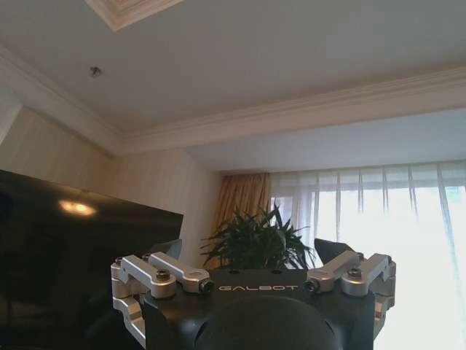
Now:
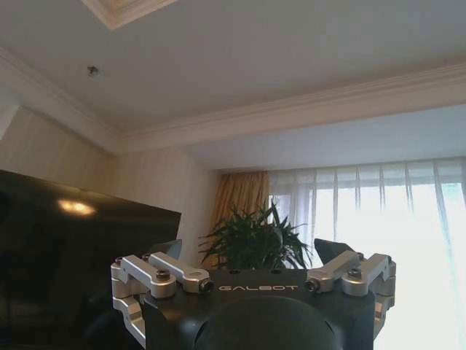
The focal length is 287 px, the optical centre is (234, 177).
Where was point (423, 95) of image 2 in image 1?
[428, 97]
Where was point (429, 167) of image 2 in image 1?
[433, 170]
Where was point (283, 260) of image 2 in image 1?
[286, 263]
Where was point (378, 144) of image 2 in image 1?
[382, 147]
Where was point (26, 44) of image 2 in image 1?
[29, 45]
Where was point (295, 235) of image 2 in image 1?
[298, 237]
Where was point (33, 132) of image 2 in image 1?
[36, 132]
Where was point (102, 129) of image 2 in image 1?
[104, 130]
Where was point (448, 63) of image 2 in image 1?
[453, 65]
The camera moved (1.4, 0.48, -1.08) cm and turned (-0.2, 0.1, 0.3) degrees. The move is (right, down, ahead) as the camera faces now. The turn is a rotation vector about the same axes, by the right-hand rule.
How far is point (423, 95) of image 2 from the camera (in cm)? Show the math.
In image 1: (428, 97)
Lens distortion: small
Without the rotation = (428, 97) rotated by (0.2, -0.1, -0.3) degrees = (427, 95)
Shift in x = 427 − 423 = 4 px, too small to triangulate
Depth ≈ 161.6 cm
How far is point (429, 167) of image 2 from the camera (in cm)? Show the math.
In image 1: (433, 170)
Lens distortion: small
Without the rotation = (433, 170) rotated by (0.2, -0.1, -0.3) degrees = (432, 168)
Shift in x = 432 − 429 = 3 px, too small to triangulate
Depth ≈ 227.2 cm
